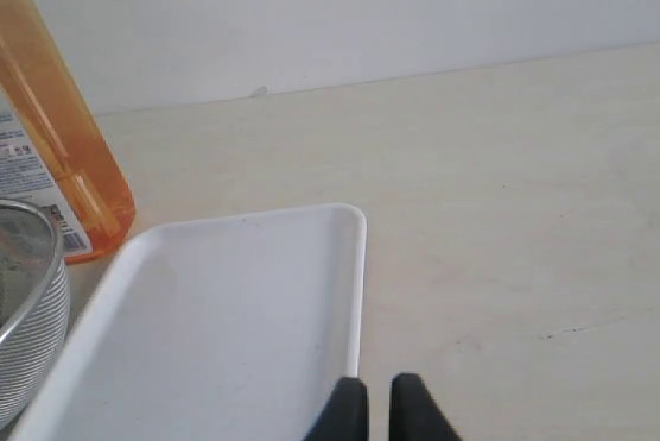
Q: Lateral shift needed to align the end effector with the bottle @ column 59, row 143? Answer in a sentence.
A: Centering the tool tip on the bottle @ column 59, row 143 calls for a sideways translation of 22.2 cm left.
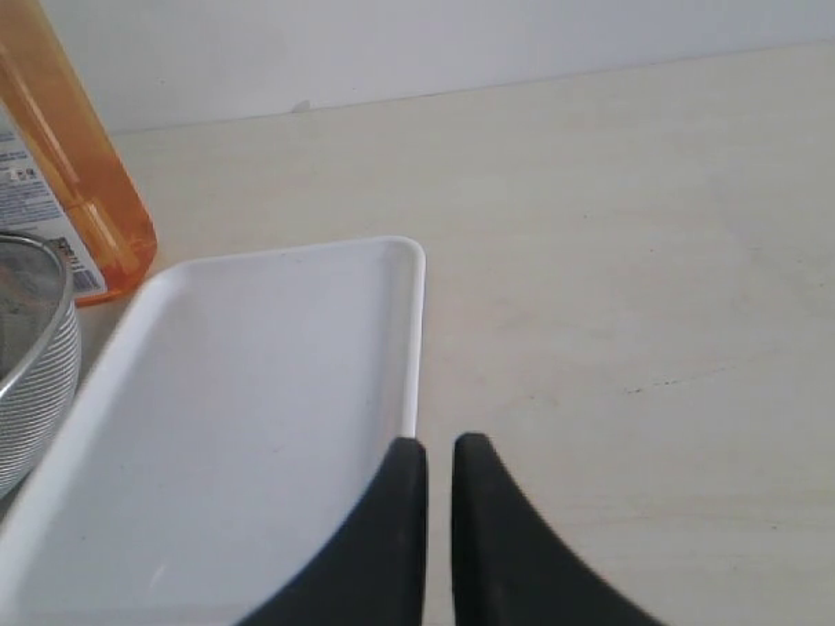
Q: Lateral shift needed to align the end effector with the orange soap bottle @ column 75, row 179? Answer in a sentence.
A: Centering the tool tip on the orange soap bottle @ column 75, row 179 calls for a sideways translation of 22.2 cm left.
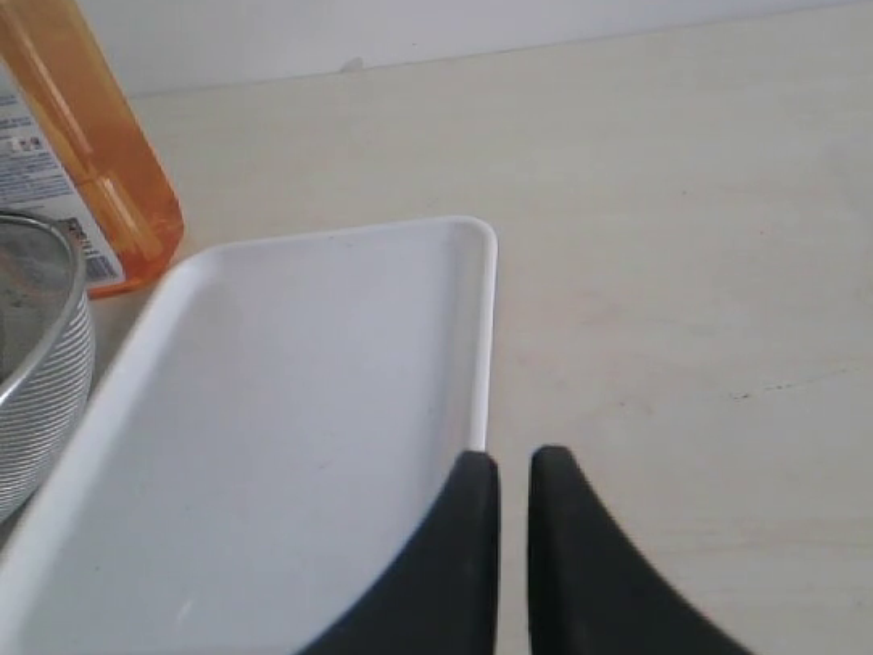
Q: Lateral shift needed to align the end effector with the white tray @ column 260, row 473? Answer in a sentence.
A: Centering the tool tip on the white tray @ column 260, row 473 calls for a sideways translation of 10.9 cm left.
